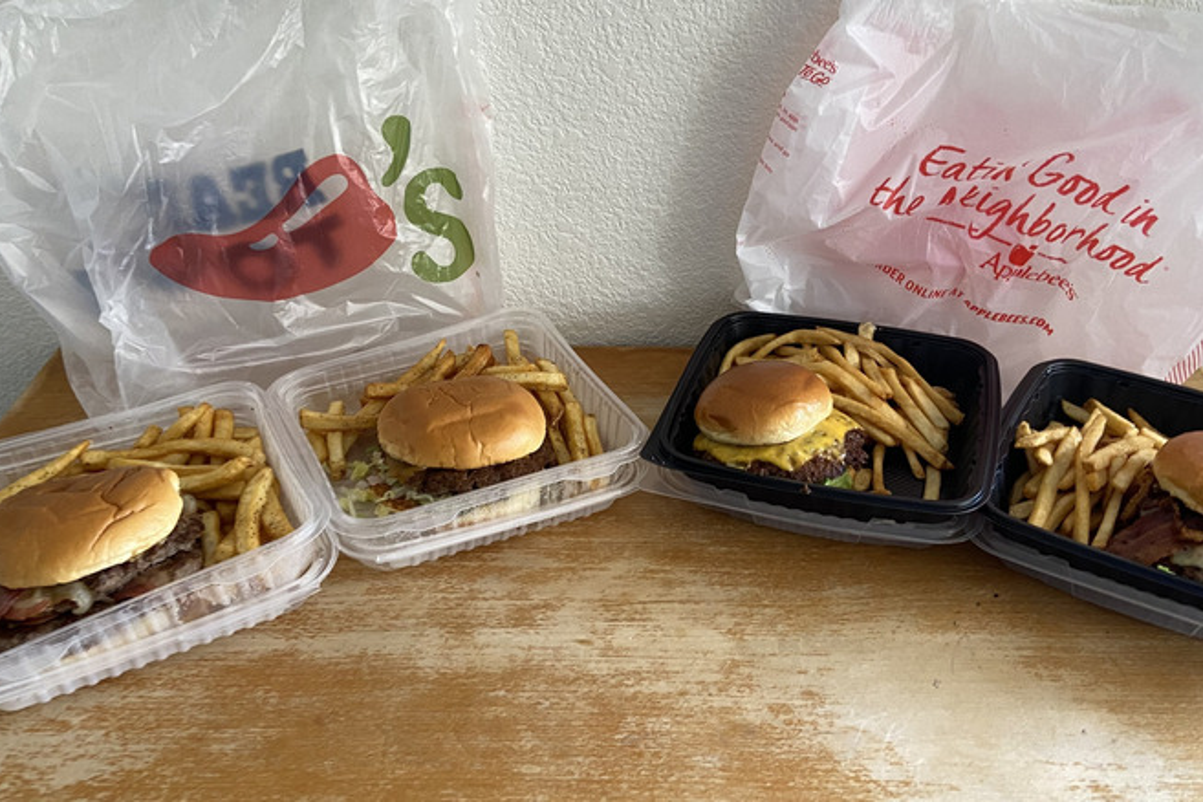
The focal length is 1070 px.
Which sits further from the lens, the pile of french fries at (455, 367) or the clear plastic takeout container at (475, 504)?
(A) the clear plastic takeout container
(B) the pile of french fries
(B) the pile of french fries

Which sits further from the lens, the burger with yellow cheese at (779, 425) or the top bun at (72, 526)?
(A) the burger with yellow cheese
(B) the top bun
(A) the burger with yellow cheese

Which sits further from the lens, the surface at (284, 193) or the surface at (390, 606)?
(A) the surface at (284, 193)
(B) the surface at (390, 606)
(A) the surface at (284, 193)

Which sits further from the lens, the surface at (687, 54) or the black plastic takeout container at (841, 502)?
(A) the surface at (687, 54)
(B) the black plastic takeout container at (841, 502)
(A) the surface at (687, 54)

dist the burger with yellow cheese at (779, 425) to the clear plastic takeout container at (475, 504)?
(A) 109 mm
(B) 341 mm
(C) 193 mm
(C) 193 mm

